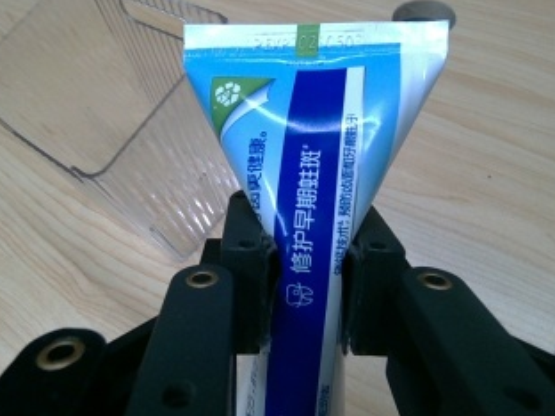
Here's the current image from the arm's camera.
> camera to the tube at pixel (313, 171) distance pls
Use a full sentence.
The scene depth at the tube at pixel (313, 171) is 7.5 cm.
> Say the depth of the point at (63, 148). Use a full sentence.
The point at (63, 148) has a depth from the camera of 24.0 cm.
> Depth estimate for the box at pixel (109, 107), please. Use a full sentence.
Seen from the camera, the box at pixel (109, 107) lies at a depth of 25.7 cm.
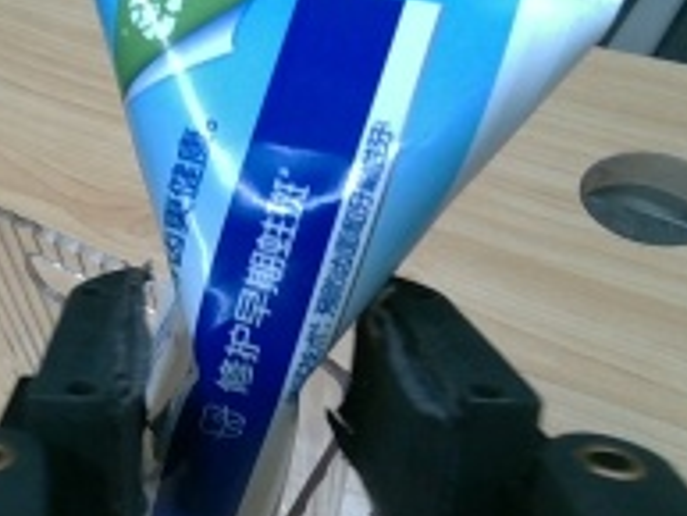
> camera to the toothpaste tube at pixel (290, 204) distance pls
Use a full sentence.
The scene depth at the toothpaste tube at pixel (290, 204) is 7.1 cm.
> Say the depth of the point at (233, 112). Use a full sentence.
The point at (233, 112) has a depth from the camera of 7.1 cm.
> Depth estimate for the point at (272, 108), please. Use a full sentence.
Seen from the camera, the point at (272, 108) lies at a depth of 7.0 cm.
